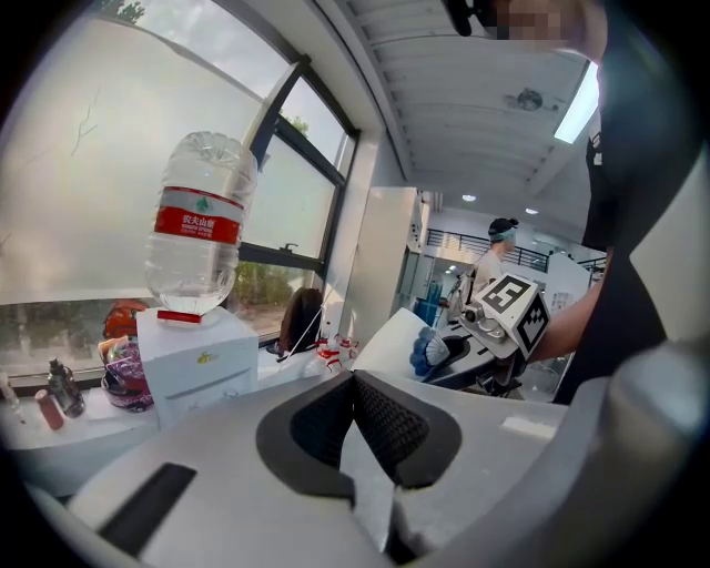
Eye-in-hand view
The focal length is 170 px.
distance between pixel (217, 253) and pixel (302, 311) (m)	0.910
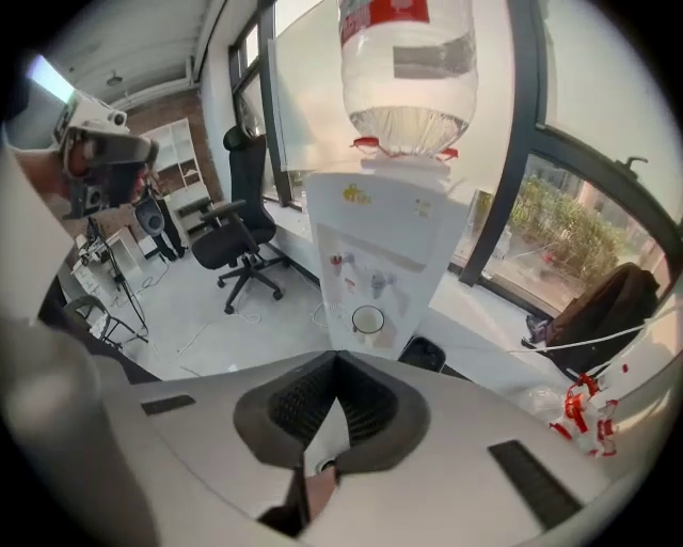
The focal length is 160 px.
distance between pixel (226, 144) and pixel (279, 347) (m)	1.419
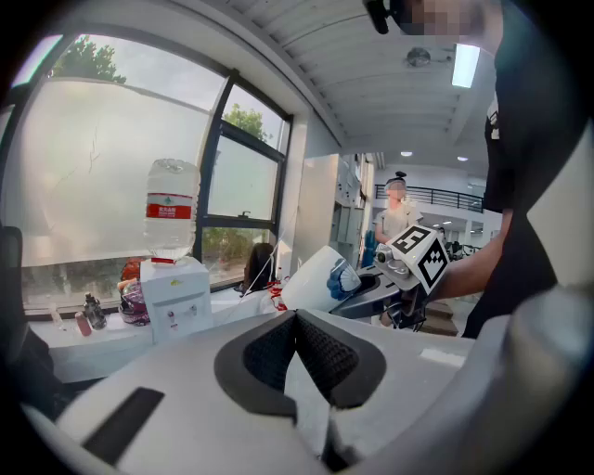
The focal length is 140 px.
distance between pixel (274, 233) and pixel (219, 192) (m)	0.815
